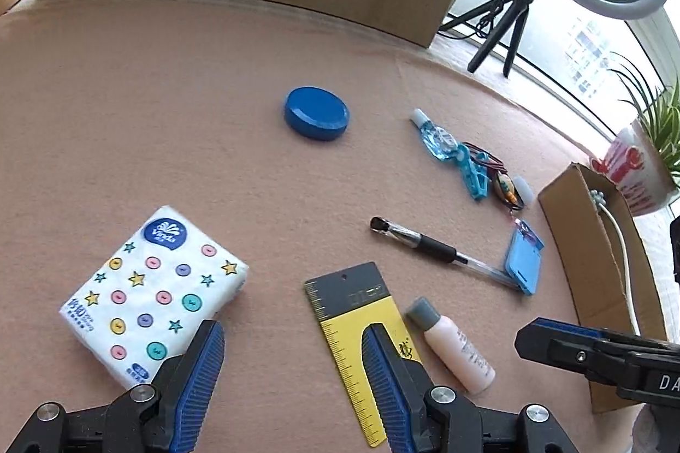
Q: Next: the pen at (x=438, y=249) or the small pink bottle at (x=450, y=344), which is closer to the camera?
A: small pink bottle
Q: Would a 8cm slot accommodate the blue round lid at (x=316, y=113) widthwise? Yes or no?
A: Yes.
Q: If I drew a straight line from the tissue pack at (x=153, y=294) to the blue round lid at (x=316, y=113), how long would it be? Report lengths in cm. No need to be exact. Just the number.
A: 17
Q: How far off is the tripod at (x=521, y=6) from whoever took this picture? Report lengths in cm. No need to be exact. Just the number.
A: 33
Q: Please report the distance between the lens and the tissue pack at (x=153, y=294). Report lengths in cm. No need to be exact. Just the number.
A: 13
